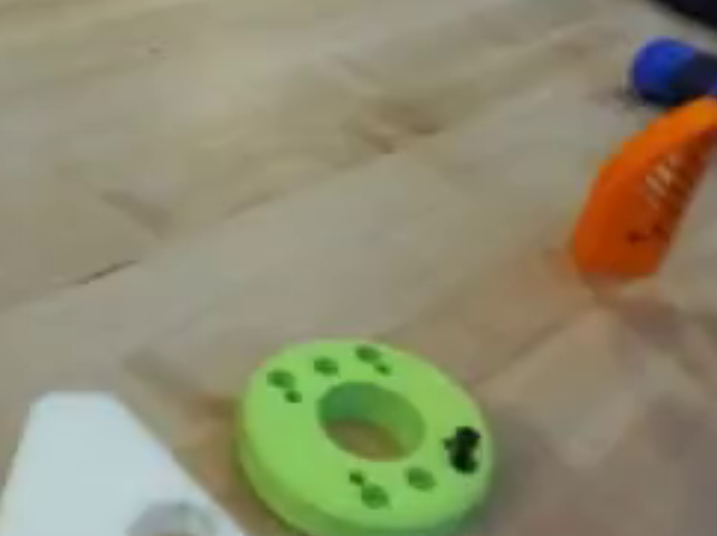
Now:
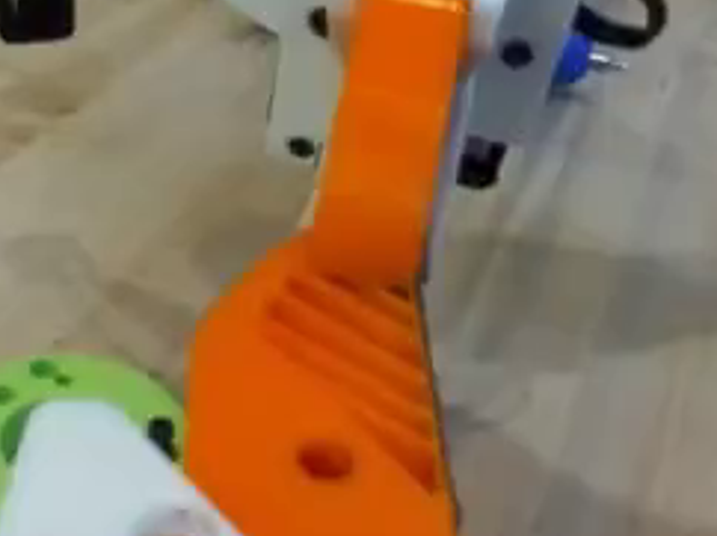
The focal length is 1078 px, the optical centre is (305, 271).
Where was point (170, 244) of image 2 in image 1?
[500, 274]
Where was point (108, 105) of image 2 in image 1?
[467, 133]
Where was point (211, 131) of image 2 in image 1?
[560, 180]
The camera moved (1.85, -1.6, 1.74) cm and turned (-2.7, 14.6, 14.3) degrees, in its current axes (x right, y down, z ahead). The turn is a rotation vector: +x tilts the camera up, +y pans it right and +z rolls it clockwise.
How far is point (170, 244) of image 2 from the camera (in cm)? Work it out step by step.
Match in image 1: (500, 274)
Lens distortion: small
Without the rotation = (500, 274) rotated by (2.7, -14.6, -14.3) degrees = (214, 210)
Disparity in x = 214 - 170 = 44 px
Pixels from centre = 214 - 305 = -91 px
Depth = (focal length · move right - pixels from centre · move ahead) / disparity = (1078 · 1.85 - (-91) · 1.74) / 44 = (1994.3 - (-158.34)) / 44 = 2152.64 / 44 = 48.9 cm
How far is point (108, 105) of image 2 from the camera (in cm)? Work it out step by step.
Match in image 1: (467, 133)
Lens distortion: small
Without the rotation = (467, 133) rotated by (2.7, -14.6, -14.3) degrees = (148, 80)
Disparity in x = 148 - 108 = 40 px
Pixels from centre = 148 - 305 = -157 px
Depth = (focal length · move right - pixels from centre · move ahead) / disparity = (1078 · 1.85 - (-157) · 1.74) / 40 = (1994.3 - (-273.18)) / 40 = 2267.48 / 40 = 56.7 cm
